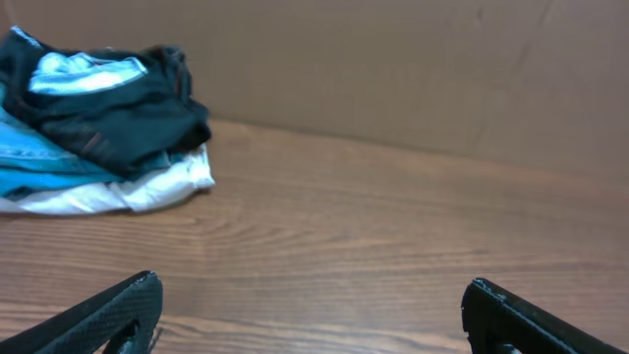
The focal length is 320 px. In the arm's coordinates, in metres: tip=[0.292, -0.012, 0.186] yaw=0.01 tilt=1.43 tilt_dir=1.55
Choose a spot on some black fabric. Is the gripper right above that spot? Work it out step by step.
Black fabric: at (130, 122)
Going straight down, the gripper lands: below the image
Gap right in the image ≈ -0.187 m
Gap up in the image ≈ 0.261 m
Image right, in the arm's axes = (cos(yaw), sin(yaw)) = (cos(0.01), sin(0.01)) = (1.000, 0.010)
Image up, in the arm's axes = (-sin(yaw), cos(yaw)) = (-0.010, 1.000)
Move = gap right × image right + gap up × image up = -0.187 × (1.000, 0.010) + 0.261 × (-0.010, 1.000) = (-0.190, 0.259) m
Target = tip + move = (0.292, -0.012) + (-0.190, 0.259) = (0.102, 0.247) m
Distance to move = √((-0.190)² + 0.259²) = 0.321 m
Lined up (within 0.02 m)? 0.321 ≥ 0.02, so no
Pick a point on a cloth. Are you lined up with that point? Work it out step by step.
Cloth: at (167, 186)
Going straight down, the gripper lands: below the image
Gap right in the image ≈ -0.142 m
Gap up in the image ≈ 0.233 m
Image right, in the arm's axes = (cos(yaw), sin(yaw)) = (cos(0.01), sin(0.01)) = (1.000, 0.010)
Image up, in the arm's axes = (-sin(yaw), cos(yaw)) = (-0.010, 1.000)
Move = gap right × image right + gap up × image up = -0.142 × (1.000, 0.010) + 0.233 × (-0.010, 1.000) = (-0.144, 0.232) m
Target = tip + move = (0.292, -0.012) + (-0.144, 0.232) = (0.148, 0.220) m
Distance to move = √((-0.144)² + 0.232²) = 0.273 m
Lined up (within 0.02 m)? 0.273 ≥ 0.02, so no
